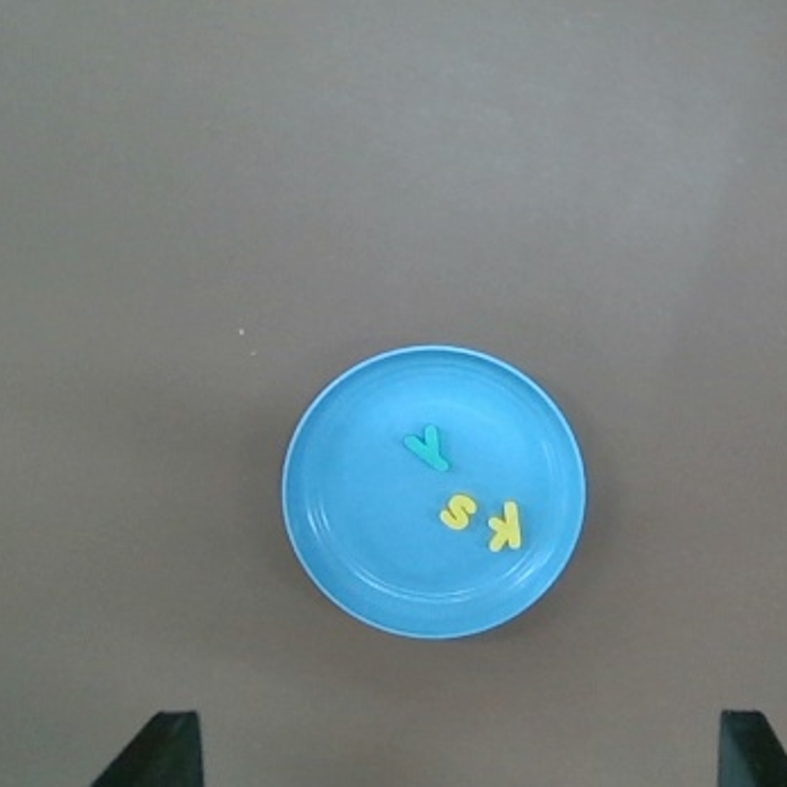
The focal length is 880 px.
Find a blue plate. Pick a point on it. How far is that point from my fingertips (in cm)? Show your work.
Where the fingertips would meet: pixel (463, 730), depth ≈ 16.4 cm
Blue plate: pixel (433, 491), depth ≈ 59.5 cm
Forward = object depth - fingertip depth = 59.5 - 16.4 = 43.1 cm
Right of the fingertips ≈ -4.7 cm
Down from the fingertips ≈ 0.1 cm
Straight-line distance = sqrt(forward^2 + right^2 + down^2) = sqrt(43.1^2 + (-4.7)^2 + 0.1^2) = 43.4 cm
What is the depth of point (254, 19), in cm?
54.6
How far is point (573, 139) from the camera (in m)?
0.568
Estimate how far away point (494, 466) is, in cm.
59.4
